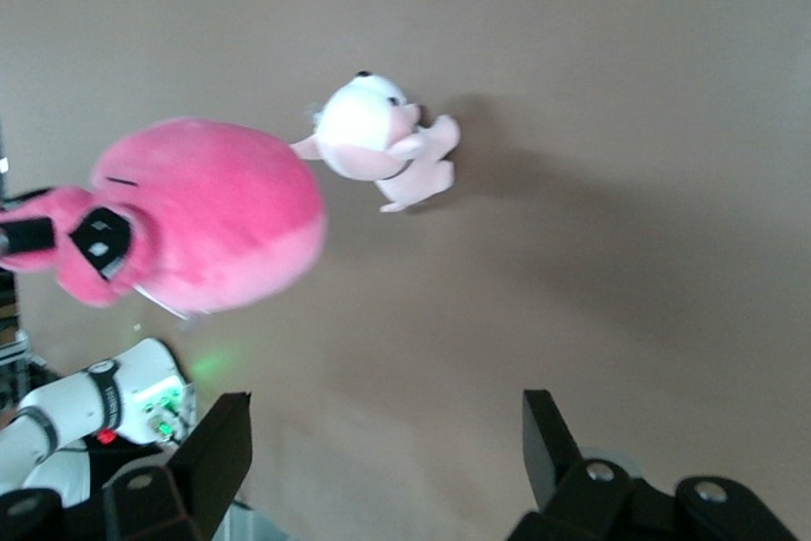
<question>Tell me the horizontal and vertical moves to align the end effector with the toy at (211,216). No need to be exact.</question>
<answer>left 121 mm, up 36 mm</answer>
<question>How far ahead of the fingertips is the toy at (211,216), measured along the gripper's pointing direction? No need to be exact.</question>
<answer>approximately 183 mm</answer>
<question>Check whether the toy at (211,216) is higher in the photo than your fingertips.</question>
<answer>yes</answer>
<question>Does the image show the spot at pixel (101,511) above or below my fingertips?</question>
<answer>below</answer>
